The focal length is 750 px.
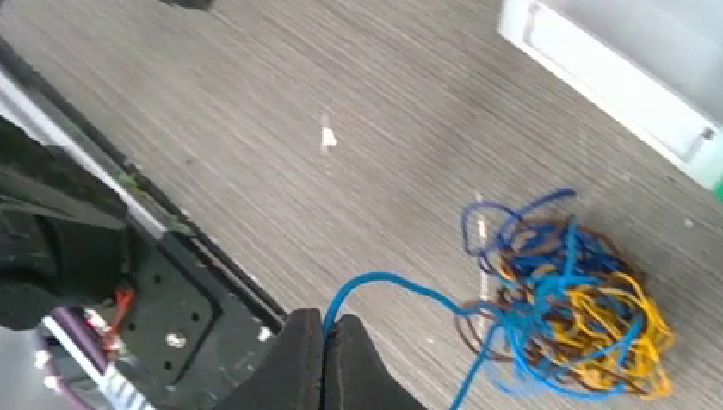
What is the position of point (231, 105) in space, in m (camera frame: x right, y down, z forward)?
(-0.082, -0.062, 0.470)

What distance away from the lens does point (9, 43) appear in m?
0.579

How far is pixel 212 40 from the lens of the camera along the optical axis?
18.85 inches

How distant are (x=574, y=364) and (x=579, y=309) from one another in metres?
0.025

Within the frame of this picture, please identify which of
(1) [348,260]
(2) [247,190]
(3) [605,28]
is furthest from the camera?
(2) [247,190]

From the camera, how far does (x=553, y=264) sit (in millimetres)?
335

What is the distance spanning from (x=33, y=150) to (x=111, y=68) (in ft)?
1.240

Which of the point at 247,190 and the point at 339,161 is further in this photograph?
the point at 247,190

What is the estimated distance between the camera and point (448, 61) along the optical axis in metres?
0.401

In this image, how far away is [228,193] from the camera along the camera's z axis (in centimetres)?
46.8

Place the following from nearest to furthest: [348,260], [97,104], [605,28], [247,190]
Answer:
1. [605,28]
2. [348,260]
3. [247,190]
4. [97,104]

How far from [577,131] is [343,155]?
13.1cm

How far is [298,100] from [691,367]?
0.255 meters

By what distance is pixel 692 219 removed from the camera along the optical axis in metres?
0.340

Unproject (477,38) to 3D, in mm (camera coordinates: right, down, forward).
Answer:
(60, -86, 394)

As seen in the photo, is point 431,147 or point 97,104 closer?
point 431,147

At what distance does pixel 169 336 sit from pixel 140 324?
29 mm

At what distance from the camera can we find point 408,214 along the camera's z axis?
40.8 cm

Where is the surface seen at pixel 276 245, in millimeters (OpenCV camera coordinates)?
(-52, 25, 449)

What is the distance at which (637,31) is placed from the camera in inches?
13.89

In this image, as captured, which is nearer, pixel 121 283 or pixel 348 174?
pixel 348 174

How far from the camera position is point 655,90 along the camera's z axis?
0.311m

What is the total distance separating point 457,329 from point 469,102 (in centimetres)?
11.9
